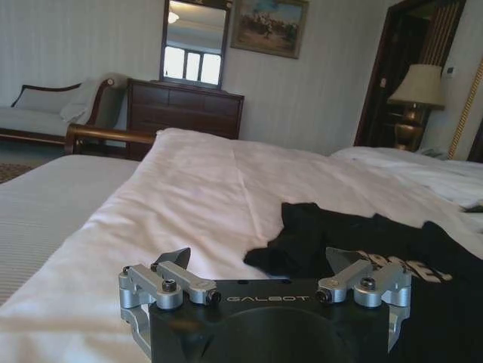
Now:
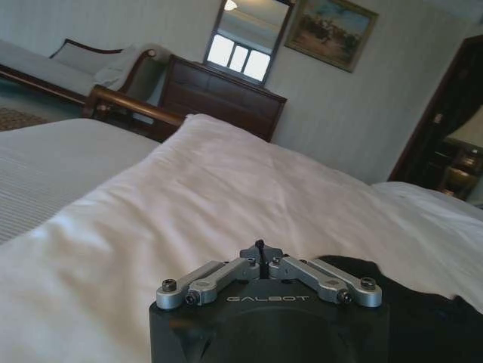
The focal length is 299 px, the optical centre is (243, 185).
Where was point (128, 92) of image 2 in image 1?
[96, 123]
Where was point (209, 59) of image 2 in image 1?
[164, 74]
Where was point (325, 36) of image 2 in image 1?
[266, 31]
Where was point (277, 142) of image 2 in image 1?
[242, 137]
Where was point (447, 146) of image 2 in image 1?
[394, 106]
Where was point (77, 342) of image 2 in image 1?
[132, 256]
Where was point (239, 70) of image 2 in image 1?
[195, 79]
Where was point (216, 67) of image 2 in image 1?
[173, 81]
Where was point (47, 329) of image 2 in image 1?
[117, 254]
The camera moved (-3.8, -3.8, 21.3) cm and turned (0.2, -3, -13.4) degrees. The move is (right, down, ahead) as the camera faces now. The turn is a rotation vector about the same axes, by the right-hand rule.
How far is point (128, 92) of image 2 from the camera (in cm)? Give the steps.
Match in image 1: (96, 123)
Lens distortion: small
Without the rotation = (96, 123) rotated by (-0.2, 3, 13.4) degrees = (133, 96)
Parallax in x = 133 − 128 = 5 px, too small to triangulate
Estimated depth ≈ 260.8 cm
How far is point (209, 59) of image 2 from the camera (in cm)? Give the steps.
Match in image 1: (164, 74)
Lens distortion: small
Without the rotation = (164, 74) rotated by (-0.2, 3, 13.4) degrees = (208, 63)
Parallax in y = 63 − 59 = 4 px, too small to triangulate
Estimated depth ≈ 312.3 cm
